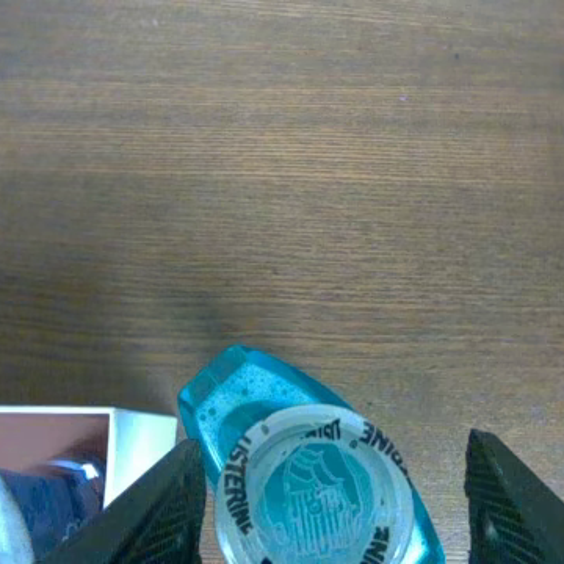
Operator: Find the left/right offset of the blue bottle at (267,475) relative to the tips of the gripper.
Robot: 0.9 cm to the left.
